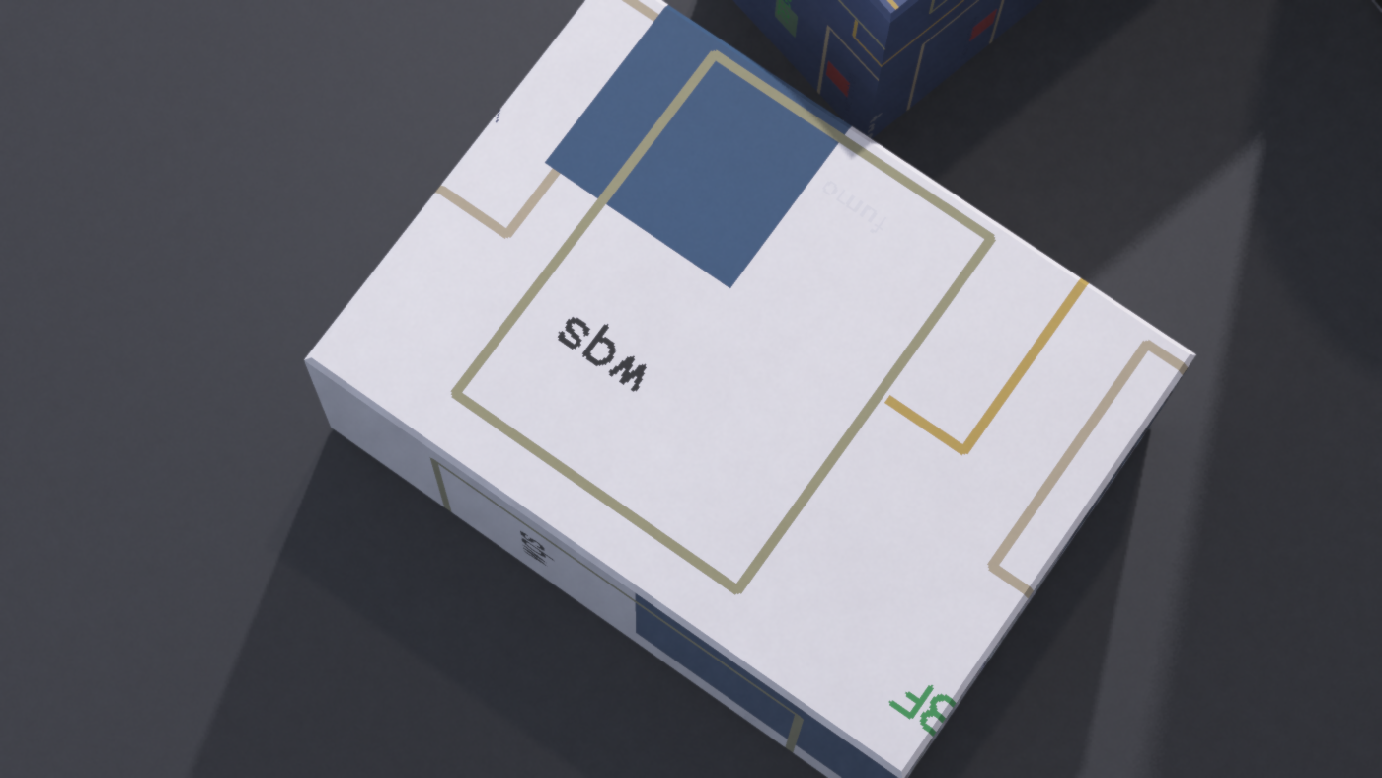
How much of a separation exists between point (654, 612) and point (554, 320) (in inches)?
1.71

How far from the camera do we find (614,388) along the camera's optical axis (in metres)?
0.401

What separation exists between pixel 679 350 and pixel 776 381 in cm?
1.4

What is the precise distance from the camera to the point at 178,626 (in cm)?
42.9

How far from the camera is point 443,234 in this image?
1.335 feet

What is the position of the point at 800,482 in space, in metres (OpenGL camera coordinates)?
(0.015, -0.013, -0.398)

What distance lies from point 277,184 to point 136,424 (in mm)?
44

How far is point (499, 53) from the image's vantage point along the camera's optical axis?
0.455 meters

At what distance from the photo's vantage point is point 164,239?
0.445 meters

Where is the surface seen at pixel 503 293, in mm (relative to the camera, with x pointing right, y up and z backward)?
(-26, 13, -405)

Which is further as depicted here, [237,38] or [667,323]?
[237,38]

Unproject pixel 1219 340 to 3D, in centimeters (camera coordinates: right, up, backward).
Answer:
(8.2, 0.8, -44.3)

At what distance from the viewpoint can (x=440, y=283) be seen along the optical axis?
405mm

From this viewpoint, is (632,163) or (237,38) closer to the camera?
(632,163)

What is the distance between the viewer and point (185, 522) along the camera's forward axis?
43.3cm

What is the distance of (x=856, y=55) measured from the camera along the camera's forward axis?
42.6 cm

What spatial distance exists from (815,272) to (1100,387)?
0.043 metres

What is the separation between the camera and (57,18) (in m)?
0.455

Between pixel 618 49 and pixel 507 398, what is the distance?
55mm

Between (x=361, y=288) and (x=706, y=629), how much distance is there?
0.069 m
